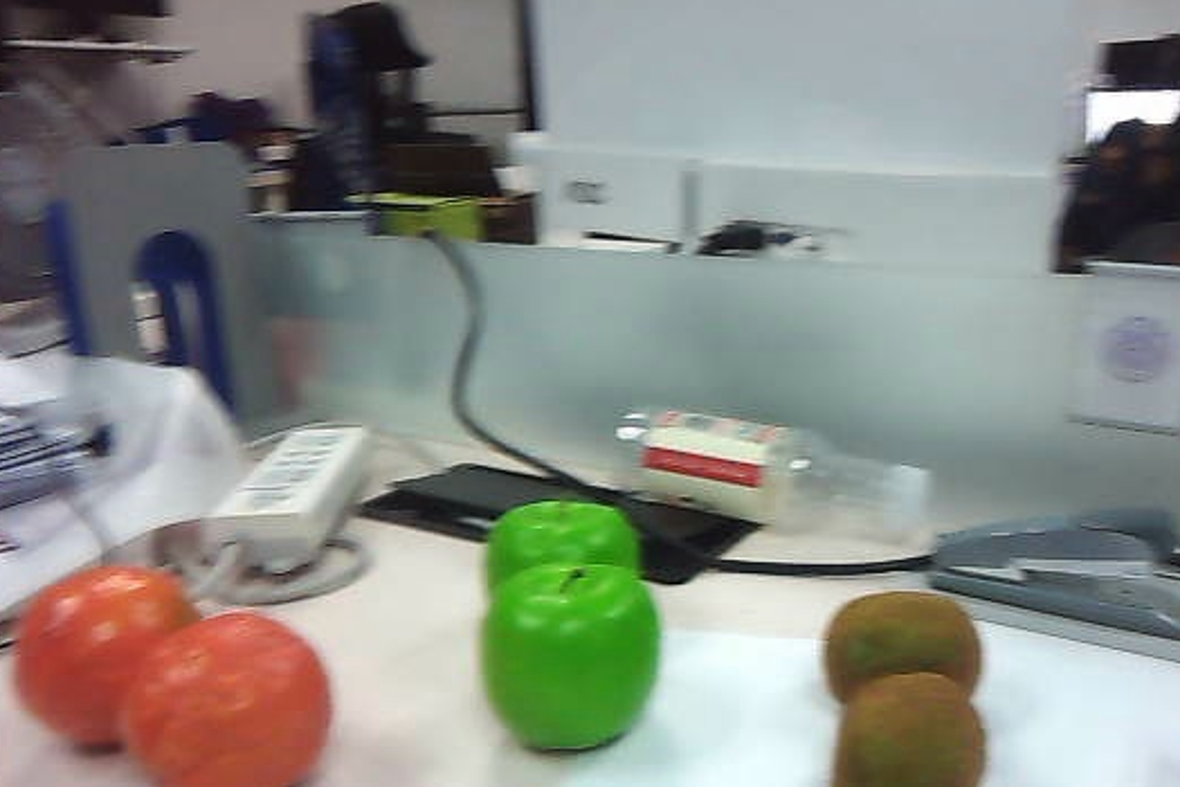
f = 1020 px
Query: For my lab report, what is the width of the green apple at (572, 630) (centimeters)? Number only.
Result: 7.2
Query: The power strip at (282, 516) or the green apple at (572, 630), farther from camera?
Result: power strip
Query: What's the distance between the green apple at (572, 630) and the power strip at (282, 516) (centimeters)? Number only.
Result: 26.7
